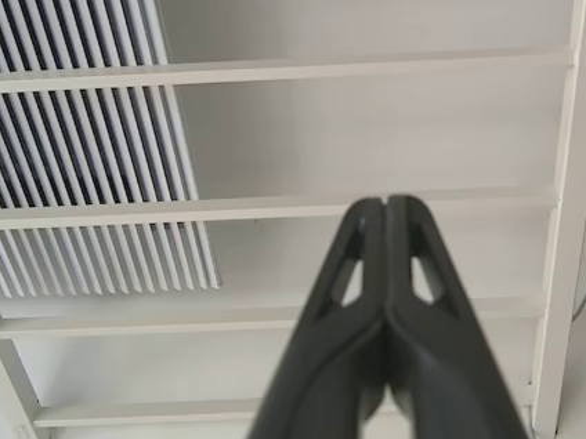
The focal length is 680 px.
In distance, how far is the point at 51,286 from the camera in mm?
1132

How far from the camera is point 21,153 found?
0.965 meters

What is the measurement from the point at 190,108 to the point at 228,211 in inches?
11.04

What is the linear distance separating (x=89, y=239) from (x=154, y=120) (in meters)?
0.248

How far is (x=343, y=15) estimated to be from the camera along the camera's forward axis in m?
0.979

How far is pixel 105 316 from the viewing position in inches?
42.22

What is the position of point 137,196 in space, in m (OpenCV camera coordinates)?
(-0.219, -0.034, 0.999)

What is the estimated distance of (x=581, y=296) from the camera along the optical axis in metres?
1.080

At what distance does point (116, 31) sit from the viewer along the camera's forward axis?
2.761ft

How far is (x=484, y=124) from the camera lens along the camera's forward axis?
3.445 feet

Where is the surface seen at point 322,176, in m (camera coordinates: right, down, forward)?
(0.054, -0.074, 1.139)

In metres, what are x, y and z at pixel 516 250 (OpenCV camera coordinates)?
(0.387, 0.054, 1.135)

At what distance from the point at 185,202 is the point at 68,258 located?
0.283 meters

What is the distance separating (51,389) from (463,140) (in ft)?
2.639

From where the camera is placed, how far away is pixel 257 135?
1109 mm

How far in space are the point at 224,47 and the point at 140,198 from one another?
0.259 metres

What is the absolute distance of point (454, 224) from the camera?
1.122 metres

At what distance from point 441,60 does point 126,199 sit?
50.7 cm
